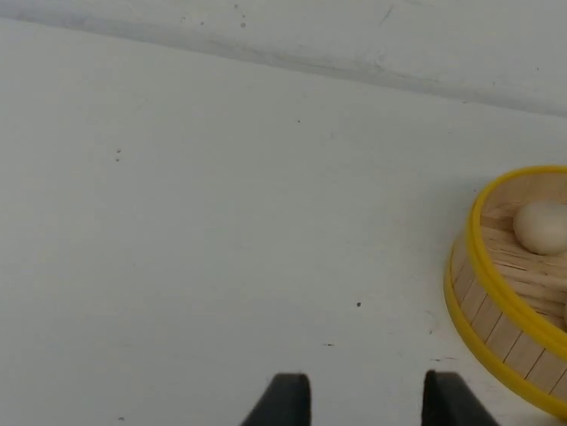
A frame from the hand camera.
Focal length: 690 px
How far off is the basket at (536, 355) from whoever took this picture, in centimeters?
44.2 cm

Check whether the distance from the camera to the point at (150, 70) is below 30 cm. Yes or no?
no

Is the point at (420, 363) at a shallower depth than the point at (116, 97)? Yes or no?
yes

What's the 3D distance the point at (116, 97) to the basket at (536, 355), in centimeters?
42.9 cm

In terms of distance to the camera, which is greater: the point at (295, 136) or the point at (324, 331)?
the point at (295, 136)

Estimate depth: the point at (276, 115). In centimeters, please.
66.7 cm

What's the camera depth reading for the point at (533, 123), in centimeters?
73.4 cm

